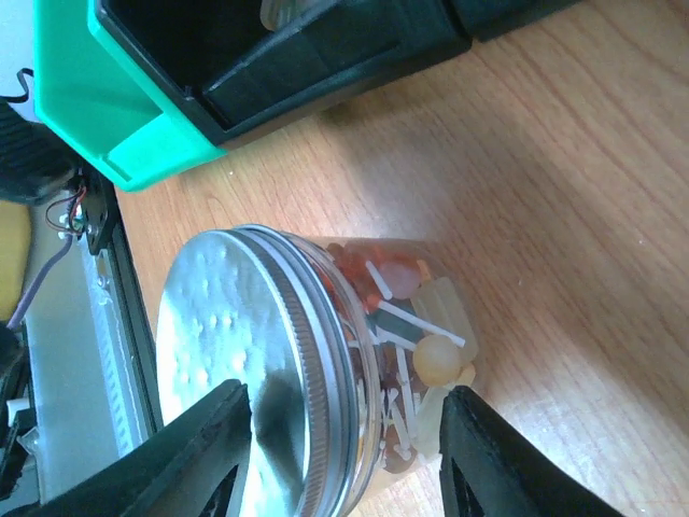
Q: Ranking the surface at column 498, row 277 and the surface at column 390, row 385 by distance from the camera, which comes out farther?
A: The surface at column 498, row 277
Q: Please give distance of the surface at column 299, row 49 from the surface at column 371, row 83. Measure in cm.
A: Roughly 2.5 cm
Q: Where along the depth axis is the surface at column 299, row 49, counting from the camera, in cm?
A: Roughly 12.9 cm
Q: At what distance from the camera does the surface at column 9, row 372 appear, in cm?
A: Roughly 71.9 cm
